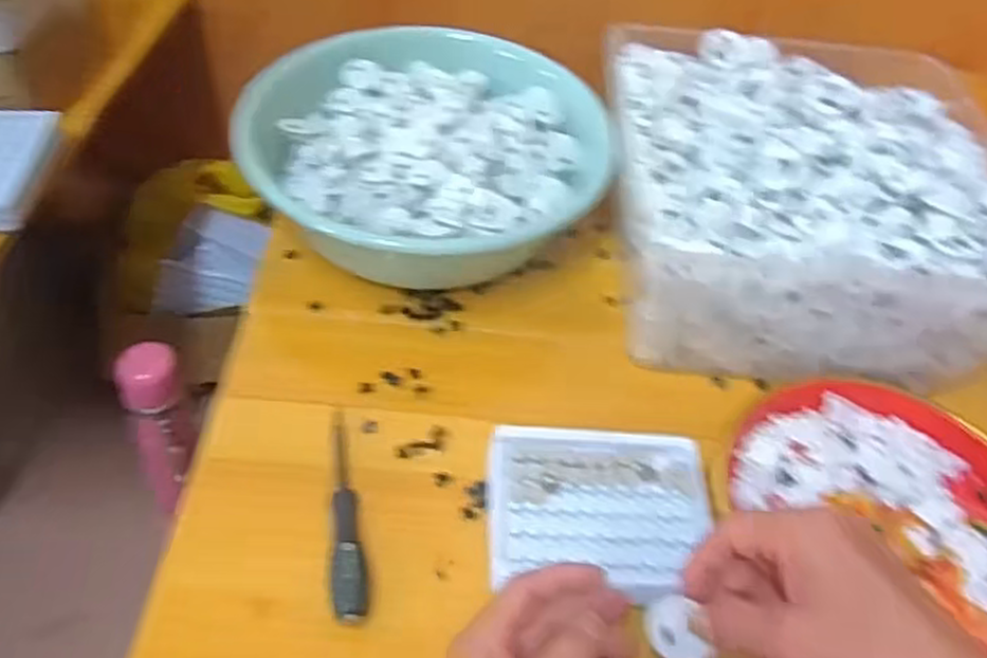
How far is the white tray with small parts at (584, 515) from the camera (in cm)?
50.1
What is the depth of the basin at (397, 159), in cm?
70.1
